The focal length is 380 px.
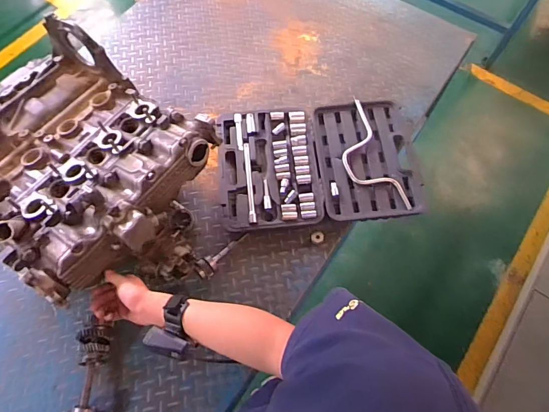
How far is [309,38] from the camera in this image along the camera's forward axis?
4.460ft

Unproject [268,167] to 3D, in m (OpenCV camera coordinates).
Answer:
(-0.017, -0.111, 1.105)

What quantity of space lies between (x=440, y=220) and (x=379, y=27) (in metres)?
0.988

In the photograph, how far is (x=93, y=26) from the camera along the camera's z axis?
7.797 feet

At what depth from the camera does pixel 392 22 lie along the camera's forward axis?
1.392 m

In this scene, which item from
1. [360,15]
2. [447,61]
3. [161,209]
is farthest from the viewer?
[360,15]

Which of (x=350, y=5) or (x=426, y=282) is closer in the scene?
(x=350, y=5)

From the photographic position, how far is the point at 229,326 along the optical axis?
23.34 inches

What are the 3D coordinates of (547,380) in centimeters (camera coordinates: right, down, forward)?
(109.7, 70.1, 153.2)

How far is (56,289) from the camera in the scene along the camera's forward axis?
0.650 meters

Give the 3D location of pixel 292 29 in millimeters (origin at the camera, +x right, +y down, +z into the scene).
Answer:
(68, -654, 1413)

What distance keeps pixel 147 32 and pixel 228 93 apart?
412mm

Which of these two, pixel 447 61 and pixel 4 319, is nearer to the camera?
pixel 4 319

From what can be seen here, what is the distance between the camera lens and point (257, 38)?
4.361 feet

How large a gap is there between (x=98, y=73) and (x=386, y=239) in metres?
1.451

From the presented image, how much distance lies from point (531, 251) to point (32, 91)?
6.614 ft

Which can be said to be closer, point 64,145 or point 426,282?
point 64,145

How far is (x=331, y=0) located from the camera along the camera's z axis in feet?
4.768

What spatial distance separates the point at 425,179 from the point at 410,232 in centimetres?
32.1

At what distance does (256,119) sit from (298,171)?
216mm

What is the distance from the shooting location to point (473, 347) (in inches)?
65.91

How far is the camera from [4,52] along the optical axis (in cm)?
232.0

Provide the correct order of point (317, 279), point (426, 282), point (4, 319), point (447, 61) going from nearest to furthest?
point (4, 319) → point (447, 61) → point (317, 279) → point (426, 282)
